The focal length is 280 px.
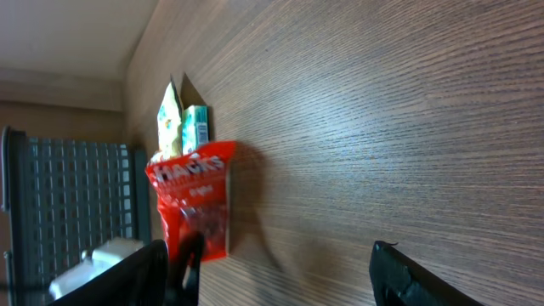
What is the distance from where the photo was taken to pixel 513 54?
13.4cm

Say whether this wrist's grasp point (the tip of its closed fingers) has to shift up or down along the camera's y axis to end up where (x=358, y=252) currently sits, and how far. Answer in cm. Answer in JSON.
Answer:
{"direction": "down", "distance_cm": 4.2}

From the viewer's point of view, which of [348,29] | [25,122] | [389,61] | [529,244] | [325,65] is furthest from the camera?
[25,122]

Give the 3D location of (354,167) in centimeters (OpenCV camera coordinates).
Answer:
(6.5, 1.2, 21.1)

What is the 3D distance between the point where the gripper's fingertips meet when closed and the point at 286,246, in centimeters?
19.5

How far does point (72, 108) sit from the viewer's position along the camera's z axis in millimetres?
948

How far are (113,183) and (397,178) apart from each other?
688 mm

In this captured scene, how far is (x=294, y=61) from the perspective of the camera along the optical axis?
0.260m

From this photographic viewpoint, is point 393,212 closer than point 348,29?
Yes

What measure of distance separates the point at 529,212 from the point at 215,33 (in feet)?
1.248

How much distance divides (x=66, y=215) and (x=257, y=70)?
583 millimetres

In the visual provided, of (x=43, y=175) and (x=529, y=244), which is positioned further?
(x=43, y=175)

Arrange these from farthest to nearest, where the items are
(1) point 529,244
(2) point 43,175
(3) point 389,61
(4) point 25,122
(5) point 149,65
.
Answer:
(4) point 25,122, (5) point 149,65, (2) point 43,175, (3) point 389,61, (1) point 529,244

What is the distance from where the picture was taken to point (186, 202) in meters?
0.323

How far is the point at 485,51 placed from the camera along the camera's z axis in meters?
0.143

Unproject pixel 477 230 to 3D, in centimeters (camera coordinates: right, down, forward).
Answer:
(11.3, 4.3, 14.9)

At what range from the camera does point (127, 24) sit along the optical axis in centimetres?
69.9

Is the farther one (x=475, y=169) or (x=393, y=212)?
(x=393, y=212)

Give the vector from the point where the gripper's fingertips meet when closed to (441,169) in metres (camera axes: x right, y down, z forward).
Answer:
(0.102, -0.025, 0.067)

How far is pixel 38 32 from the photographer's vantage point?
0.708m

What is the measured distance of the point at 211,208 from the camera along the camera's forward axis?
34.6 centimetres

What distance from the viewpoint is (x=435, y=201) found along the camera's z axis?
0.165 m

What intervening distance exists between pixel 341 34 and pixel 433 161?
0.388ft

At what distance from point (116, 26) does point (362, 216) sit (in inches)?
30.67

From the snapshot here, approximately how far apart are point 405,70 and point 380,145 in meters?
0.051

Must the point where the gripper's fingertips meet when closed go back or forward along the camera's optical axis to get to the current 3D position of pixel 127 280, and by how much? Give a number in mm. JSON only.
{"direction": "back", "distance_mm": 26}

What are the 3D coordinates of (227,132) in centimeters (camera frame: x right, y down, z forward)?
(-5.6, -2.7, 37.0)
